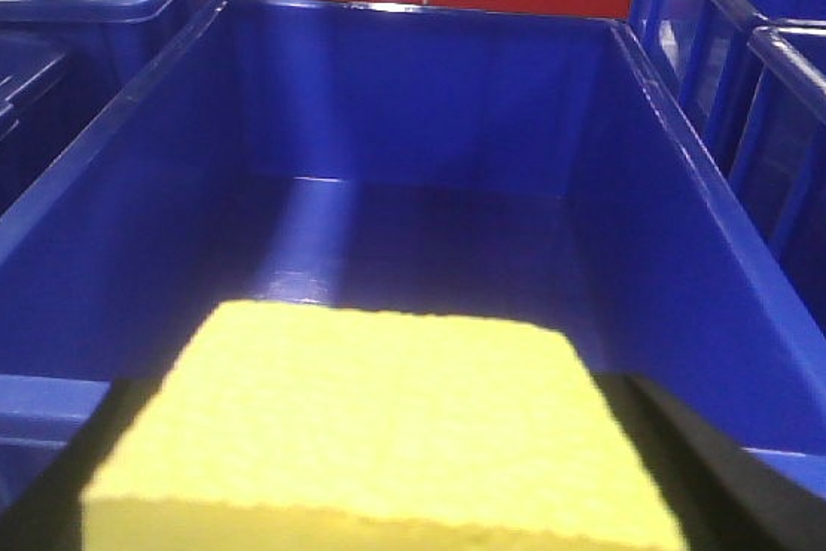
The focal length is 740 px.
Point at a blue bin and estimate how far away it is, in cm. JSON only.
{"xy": [252, 169], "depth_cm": 71.4}
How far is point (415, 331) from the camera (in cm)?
10.1
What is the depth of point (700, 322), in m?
0.375
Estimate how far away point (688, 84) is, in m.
0.755
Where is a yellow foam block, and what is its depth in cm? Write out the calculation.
Pixel: (325, 457)
Edges: (112, 454), (636, 454)
Size in the image = 636 − 112 = 524 px
Physical size ≈ 5.6 cm
Depth = focal length × physical size ÷ size in the image = 740 × 5.6 ÷ 524 = 7.9 cm
